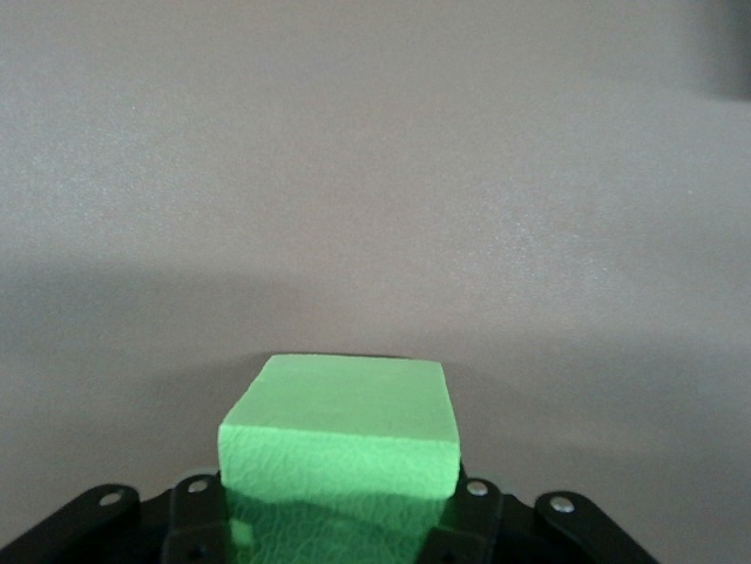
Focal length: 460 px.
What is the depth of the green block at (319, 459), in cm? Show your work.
Actual span ≈ 5.8 cm
Endpoints: (220, 459), (459, 459)
Apparent span = 459 - 220 = 239 px
Depth = focal length × actual span / apparent span = 460 × 5.8 / 239 = 11.2 cm
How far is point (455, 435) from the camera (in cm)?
11.2
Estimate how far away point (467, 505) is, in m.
0.107
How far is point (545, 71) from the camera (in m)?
0.175
